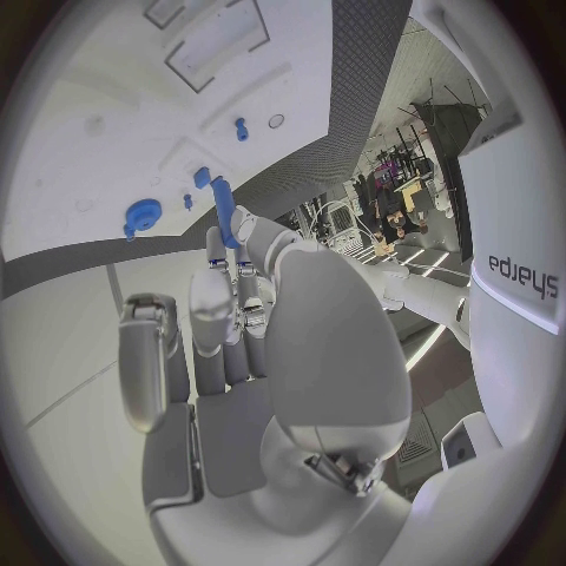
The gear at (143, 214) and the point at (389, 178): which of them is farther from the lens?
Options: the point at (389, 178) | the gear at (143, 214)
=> the point at (389, 178)
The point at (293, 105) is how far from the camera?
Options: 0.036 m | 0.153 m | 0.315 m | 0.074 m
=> 0.153 m
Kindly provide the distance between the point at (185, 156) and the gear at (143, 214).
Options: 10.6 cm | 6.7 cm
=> 10.6 cm
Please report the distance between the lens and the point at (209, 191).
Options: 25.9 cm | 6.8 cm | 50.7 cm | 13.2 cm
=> 25.9 cm
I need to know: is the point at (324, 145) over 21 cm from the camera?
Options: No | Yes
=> Yes
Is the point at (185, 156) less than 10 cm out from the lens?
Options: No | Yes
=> No
